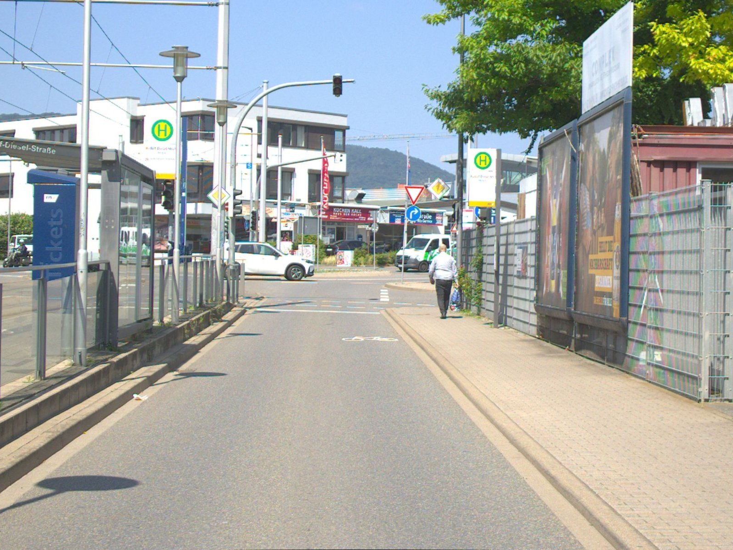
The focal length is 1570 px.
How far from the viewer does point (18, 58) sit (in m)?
38.3

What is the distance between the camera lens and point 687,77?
34232 mm

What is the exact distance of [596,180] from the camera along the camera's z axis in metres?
21.9

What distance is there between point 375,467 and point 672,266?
6.65 m

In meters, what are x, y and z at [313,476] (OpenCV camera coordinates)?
(-0.36, 1.36, 10.65)

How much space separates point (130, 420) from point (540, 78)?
21.2 metres

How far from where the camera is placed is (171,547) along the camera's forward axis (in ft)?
26.7

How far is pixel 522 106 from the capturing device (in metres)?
38.6

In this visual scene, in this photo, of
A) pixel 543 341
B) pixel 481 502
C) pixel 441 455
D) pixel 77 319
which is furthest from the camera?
pixel 543 341

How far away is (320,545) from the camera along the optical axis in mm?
8164

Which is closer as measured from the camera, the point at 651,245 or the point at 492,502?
the point at 492,502

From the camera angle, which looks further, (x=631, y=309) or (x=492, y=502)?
(x=631, y=309)

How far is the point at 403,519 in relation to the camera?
29.6ft

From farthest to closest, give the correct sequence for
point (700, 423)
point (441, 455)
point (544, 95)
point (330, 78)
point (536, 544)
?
1. point (330, 78)
2. point (544, 95)
3. point (700, 423)
4. point (441, 455)
5. point (536, 544)

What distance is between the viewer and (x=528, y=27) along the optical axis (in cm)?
3332

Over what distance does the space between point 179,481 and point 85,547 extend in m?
2.21

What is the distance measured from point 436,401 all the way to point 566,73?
18454mm

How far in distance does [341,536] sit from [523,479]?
8.22ft

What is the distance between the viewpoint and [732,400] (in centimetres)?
1492

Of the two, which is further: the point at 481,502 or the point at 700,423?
the point at 700,423

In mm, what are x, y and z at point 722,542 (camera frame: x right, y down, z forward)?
(1813, 1353, 8008)

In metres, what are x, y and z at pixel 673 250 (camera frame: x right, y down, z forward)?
(3.29, -0.26, 16.85)

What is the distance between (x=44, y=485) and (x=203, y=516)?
1.57 metres
